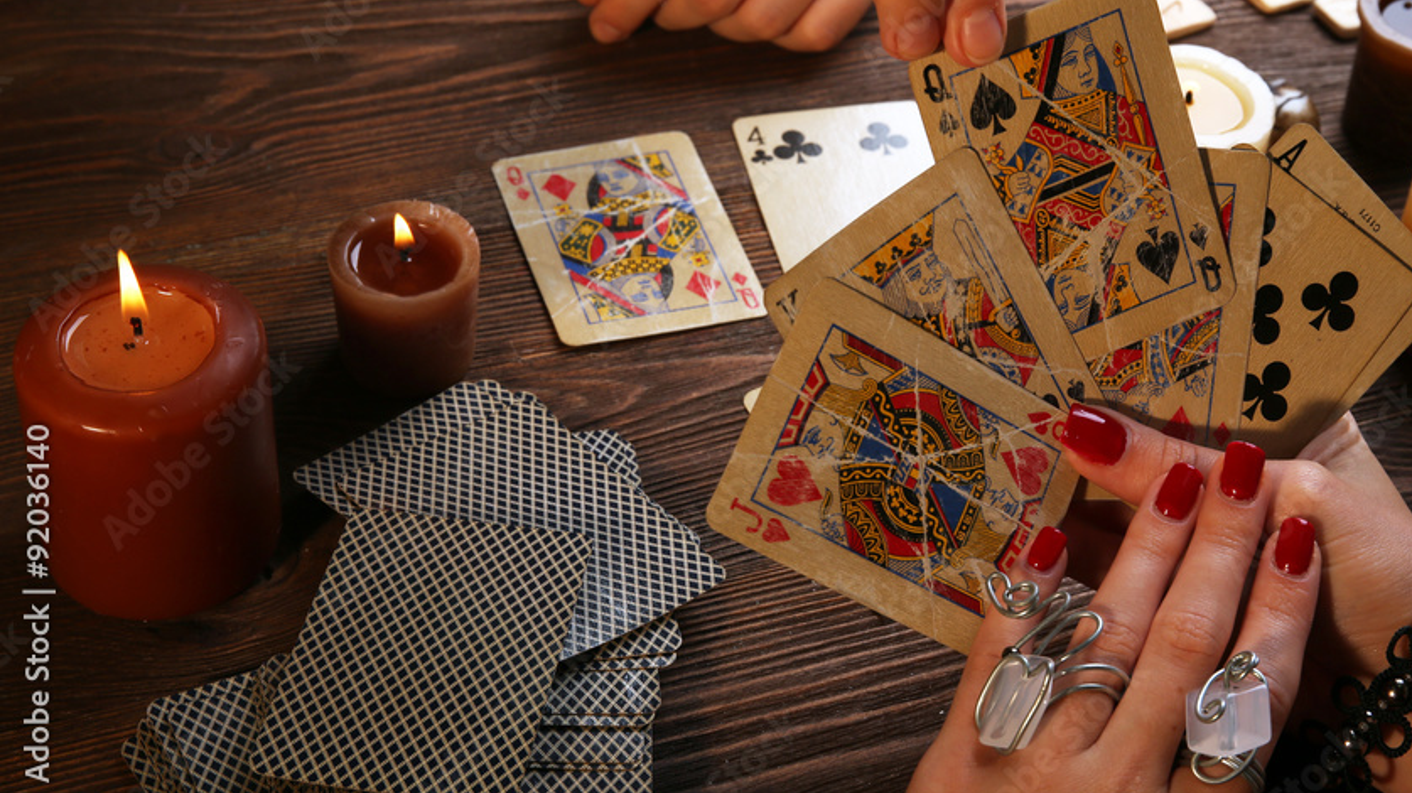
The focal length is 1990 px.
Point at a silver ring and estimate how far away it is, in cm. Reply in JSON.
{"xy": [1036, 667], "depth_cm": 48.4}
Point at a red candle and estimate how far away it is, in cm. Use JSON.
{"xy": [150, 442], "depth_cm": 47.8}
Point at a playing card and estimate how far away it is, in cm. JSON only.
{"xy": [1092, 161], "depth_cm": 53.5}
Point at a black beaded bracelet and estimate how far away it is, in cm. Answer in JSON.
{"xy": [1411, 674], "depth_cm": 50.2}
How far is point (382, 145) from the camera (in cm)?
64.7
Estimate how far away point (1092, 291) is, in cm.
53.8
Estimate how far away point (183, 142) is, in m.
0.638
